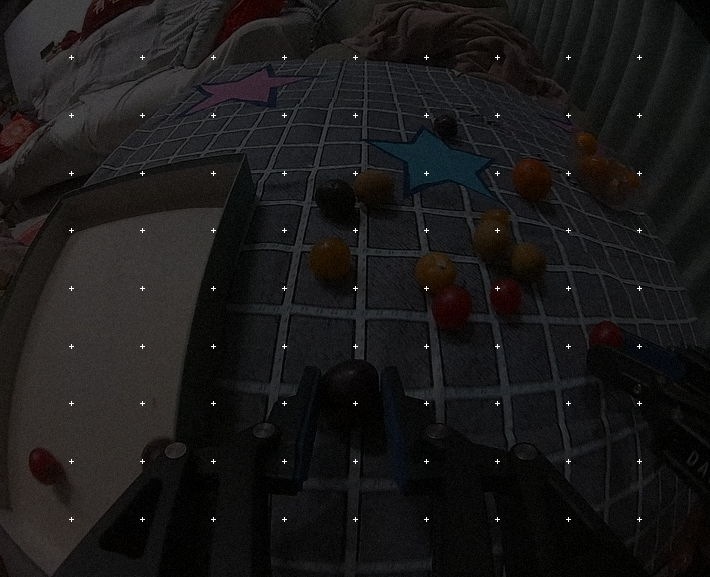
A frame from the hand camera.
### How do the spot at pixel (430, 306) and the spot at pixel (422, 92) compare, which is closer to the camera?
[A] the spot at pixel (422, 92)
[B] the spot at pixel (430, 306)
[B]

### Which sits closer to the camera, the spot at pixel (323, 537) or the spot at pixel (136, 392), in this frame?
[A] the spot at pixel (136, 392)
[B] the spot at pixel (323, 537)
[B]

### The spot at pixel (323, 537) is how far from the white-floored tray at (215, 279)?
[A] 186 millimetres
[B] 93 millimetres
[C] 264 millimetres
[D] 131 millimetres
[D]

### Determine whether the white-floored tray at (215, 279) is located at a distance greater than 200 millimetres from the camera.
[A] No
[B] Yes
[A]

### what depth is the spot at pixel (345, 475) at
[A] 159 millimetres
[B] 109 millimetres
[B]

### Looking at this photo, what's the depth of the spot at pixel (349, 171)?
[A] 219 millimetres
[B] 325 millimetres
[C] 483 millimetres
[A]

